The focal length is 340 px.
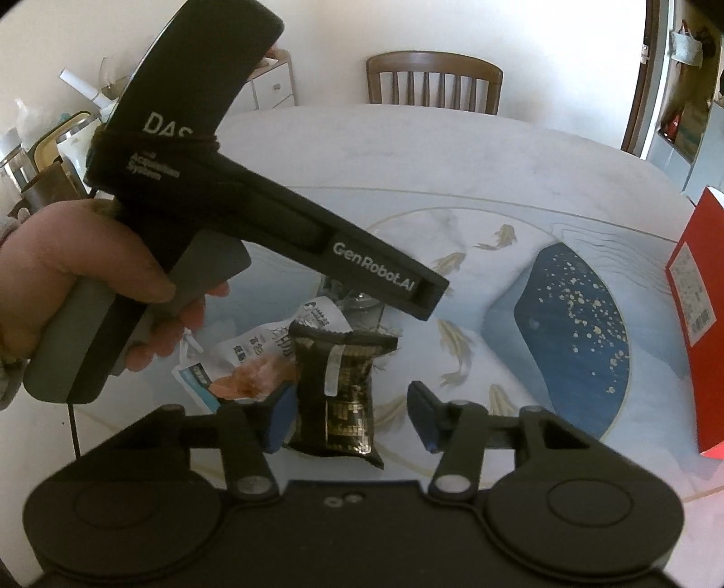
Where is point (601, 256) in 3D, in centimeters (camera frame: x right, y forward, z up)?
(23.6, 25.8, 5.1)

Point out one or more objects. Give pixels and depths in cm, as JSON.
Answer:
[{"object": "white snack packet", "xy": [254, 358], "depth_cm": 19.9}, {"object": "black snack pouch", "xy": [340, 385], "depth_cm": 15.7}]

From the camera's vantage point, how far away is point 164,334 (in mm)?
133

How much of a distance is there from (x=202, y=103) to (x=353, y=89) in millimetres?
1218

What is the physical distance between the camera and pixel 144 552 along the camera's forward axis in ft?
0.109

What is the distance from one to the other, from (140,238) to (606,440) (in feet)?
0.857

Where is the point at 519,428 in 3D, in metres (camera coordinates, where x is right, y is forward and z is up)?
(0.043, 0.077, -0.031)

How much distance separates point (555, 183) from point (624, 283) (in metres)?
0.167

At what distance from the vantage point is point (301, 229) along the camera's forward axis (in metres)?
0.107

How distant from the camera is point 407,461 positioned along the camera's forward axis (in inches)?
6.64

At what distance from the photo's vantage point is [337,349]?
15.6cm

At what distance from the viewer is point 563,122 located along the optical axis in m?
0.933

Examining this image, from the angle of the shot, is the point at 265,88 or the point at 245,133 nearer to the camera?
the point at 245,133

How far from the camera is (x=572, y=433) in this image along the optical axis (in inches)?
2.66

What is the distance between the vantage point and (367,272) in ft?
0.390

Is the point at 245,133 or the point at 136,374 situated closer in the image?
the point at 136,374

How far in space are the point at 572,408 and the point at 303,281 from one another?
21.4 cm

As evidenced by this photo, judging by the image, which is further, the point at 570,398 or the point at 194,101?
the point at 570,398
